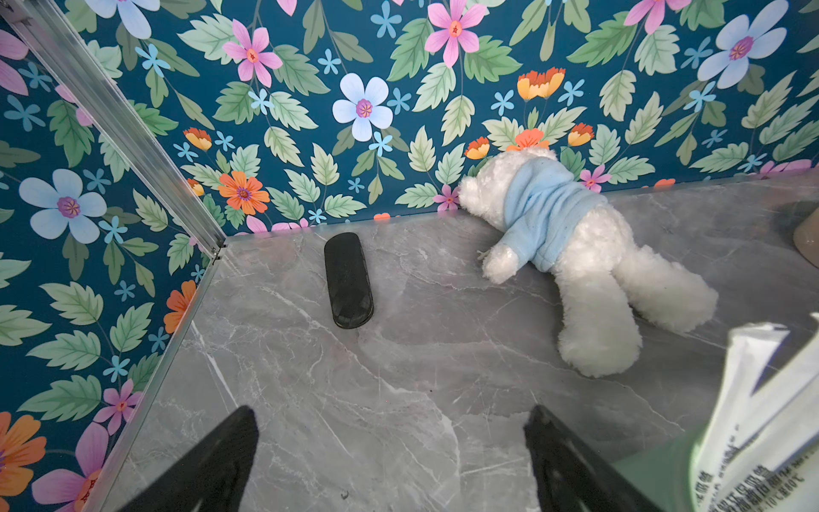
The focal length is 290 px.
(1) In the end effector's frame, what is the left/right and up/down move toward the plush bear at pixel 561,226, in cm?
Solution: It's 19.4 centimetres to the right and 3.3 centimetres down in the gripper's frame.
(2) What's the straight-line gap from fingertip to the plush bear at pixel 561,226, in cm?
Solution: About 32.0 centimetres.
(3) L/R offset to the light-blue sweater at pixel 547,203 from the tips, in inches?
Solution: It's 7.3 inches to the right.
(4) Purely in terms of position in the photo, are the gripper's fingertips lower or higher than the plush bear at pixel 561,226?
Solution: In the photo, the gripper's fingertips appear lower than the plush bear at pixel 561,226.
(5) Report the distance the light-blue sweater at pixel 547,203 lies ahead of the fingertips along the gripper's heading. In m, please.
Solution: 0.279 metres more.
